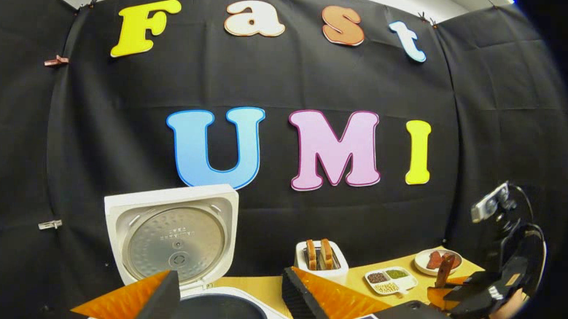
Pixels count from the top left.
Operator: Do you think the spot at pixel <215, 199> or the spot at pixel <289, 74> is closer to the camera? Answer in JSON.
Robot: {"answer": "spot at pixel <215, 199>"}
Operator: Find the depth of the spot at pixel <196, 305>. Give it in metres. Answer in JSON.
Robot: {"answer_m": 0.367}
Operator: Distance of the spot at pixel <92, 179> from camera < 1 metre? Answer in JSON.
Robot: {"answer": true}
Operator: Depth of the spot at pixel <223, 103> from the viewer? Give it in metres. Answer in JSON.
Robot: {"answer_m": 0.738}
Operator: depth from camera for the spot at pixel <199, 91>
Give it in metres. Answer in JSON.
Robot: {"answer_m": 0.718}
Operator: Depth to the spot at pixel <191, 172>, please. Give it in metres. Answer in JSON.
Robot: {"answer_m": 0.715}
